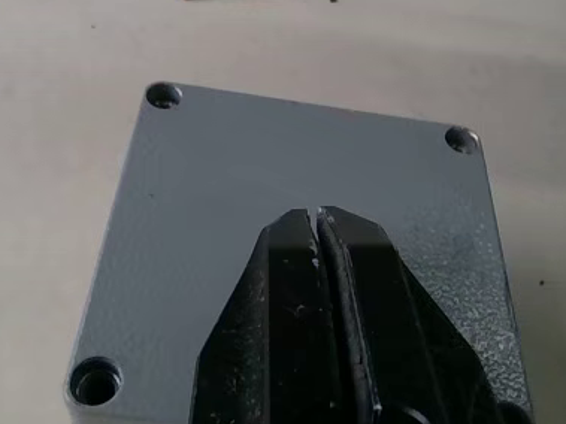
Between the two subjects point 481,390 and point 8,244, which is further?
point 8,244

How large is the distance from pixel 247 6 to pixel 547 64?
12.5 centimetres

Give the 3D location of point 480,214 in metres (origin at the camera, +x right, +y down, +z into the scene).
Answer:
(0.040, 0.000, 0.123)

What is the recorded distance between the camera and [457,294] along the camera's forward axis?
0.110m

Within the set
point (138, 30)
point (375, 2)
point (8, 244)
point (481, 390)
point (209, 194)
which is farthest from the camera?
point (375, 2)

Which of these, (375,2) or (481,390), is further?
(375,2)

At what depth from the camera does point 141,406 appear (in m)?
0.094

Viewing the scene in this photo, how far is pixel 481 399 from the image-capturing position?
64 mm

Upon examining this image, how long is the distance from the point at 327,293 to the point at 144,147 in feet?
0.199

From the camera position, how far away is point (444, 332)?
70 mm

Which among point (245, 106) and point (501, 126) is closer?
point (245, 106)

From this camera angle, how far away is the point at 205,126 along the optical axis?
0.407 feet

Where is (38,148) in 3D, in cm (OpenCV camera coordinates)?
(-7.7, -2.0, 18.1)

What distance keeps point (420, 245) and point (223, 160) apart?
4.3 centimetres

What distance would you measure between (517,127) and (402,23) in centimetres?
6.4

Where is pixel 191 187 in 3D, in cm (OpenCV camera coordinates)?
(-1.8, -0.5, 11.5)

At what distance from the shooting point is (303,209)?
108 mm

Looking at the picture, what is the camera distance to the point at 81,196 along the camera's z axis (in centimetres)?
17.4

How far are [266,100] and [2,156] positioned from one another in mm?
96

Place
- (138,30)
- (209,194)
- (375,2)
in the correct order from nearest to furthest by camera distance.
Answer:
(209,194) < (138,30) < (375,2)

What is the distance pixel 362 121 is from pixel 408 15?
0.443 ft

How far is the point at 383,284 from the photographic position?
0.242ft

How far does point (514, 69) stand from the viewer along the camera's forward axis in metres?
0.238
